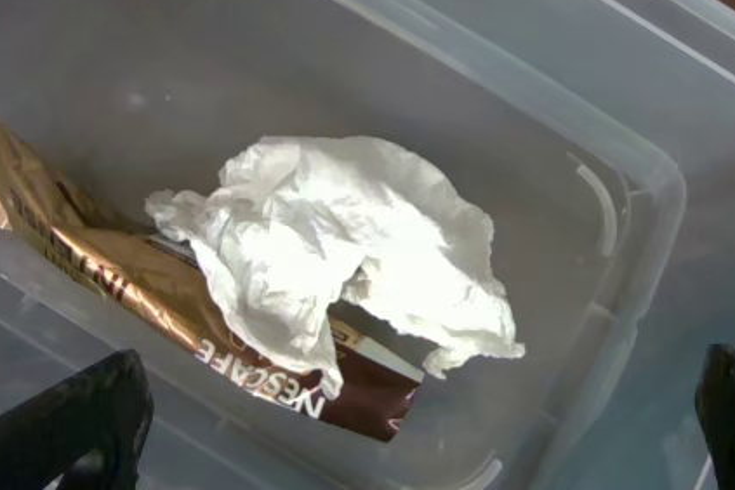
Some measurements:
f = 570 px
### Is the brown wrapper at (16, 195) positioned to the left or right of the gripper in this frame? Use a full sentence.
Relative to the gripper, the brown wrapper at (16, 195) is on the left.

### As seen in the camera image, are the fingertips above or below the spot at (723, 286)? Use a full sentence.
The fingertips appear below the spot at (723, 286) in the camera image.

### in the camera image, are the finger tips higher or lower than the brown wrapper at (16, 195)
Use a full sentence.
The finger tips are lower in the camera image.

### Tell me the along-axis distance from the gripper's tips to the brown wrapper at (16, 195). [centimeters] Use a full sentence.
Moving straight along its axis, the tool tip reaches the level of the brown wrapper at (16, 195) after 9.4 cm.

